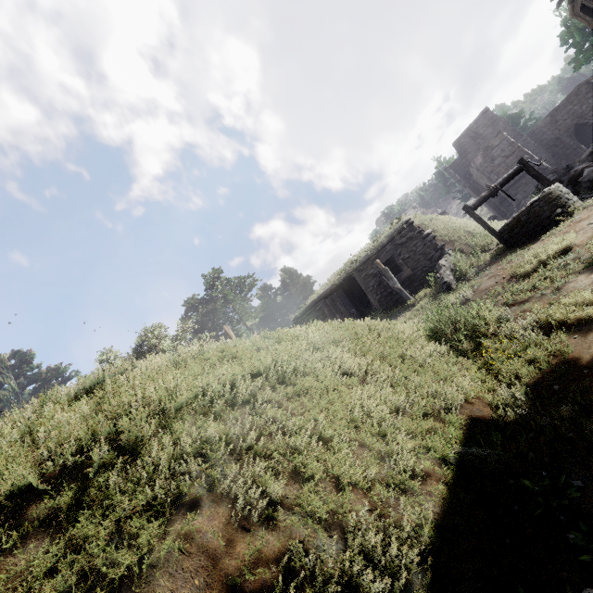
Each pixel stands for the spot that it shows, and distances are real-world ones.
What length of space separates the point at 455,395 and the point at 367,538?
2.16 m

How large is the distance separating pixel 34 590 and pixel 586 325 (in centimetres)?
577

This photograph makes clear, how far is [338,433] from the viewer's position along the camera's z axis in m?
2.92

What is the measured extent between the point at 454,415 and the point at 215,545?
9.21 feet

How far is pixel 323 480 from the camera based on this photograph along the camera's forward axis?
102 inches

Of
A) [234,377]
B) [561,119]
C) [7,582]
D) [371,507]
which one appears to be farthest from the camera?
[561,119]

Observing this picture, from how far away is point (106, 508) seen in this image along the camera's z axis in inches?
83.9

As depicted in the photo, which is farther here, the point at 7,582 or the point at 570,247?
the point at 570,247

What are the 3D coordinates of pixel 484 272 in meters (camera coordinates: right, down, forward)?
(5.41, -0.68, 8.55)

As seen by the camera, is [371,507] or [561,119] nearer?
[371,507]

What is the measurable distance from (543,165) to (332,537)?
28.8 m

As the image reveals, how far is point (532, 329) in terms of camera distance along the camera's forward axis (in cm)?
447

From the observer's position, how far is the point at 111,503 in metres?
2.18

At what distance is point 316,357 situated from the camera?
4191mm

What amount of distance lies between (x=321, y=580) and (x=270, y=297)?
178ft

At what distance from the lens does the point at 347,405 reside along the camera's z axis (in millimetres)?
3373

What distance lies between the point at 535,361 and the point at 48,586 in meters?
5.08

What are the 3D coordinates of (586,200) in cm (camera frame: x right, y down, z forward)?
(816, -270, 835)

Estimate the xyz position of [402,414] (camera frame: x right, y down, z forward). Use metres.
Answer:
(1.24, 1.39, 3.48)

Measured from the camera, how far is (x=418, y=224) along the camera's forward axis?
12.6 m

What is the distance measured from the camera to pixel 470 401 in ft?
12.0

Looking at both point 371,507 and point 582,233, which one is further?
point 582,233

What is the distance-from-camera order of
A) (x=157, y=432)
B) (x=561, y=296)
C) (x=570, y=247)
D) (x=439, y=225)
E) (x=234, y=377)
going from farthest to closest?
(x=439, y=225) → (x=570, y=247) → (x=561, y=296) → (x=234, y=377) → (x=157, y=432)
